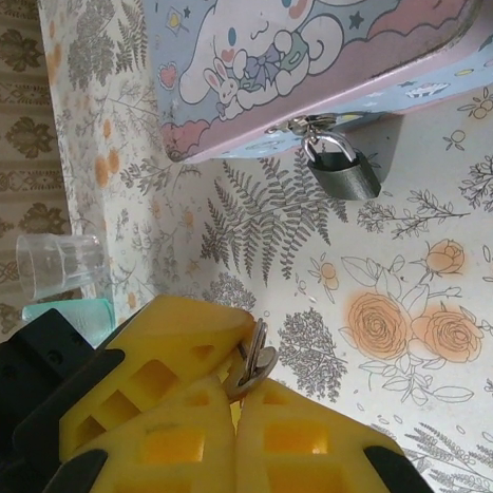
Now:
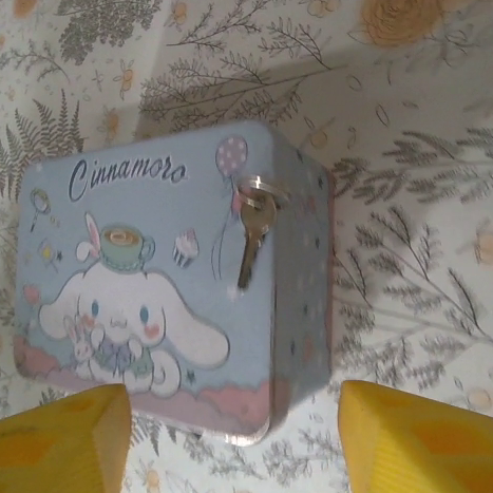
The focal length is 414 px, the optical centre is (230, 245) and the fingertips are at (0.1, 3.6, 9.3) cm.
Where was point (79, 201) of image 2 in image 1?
out of view
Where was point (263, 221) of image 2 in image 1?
out of view
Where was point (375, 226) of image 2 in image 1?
out of view
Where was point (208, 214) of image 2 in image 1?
out of view
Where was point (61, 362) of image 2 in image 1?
[209, 119]
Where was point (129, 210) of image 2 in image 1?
out of view
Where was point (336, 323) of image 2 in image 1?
out of view
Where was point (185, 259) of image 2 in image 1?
out of view
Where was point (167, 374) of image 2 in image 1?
[325, 40]
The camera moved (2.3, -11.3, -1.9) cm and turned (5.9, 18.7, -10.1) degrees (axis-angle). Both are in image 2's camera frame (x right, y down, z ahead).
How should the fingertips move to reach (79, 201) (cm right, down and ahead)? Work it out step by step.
Match in image 1: out of view, so can't triangulate
Estimated depth ≈ 22.0 cm
Right of the camera = (x − centre x) × depth / focal length = (79 − 230) × 22.0 / 414 = -8.0 cm
Down from the camera = (y − centre y) × depth / focal length = (201 − 245) × 22.0 / 414 = -2.3 cm
Offset = (right, down, depth) − fingertips = (-8.0, -2.3, 22.0) − (0.1, 3.6, 9.3) = (-8.1, -5.9, 12.7) cm
Between the fingers? no
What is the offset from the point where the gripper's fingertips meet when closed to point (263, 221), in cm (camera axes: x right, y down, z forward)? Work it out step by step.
Match in image 1: out of view, so can't triangulate
Estimated depth ≈ 15.7 cm
Right of the camera = (x − centre x) × depth / focal length = (263 − 230) × 15.7 / 414 = 1.3 cm
Down from the camera = (y − centre y) × depth / focal length = (221 − 245) × 15.7 / 414 = -0.9 cm
Offset = (right, down, depth) − fingertips = (1.3, -0.9, 15.7) − (0.1, 3.6, 9.3) = (1.2, -4.5, 6.4) cm
Between the fingers? no
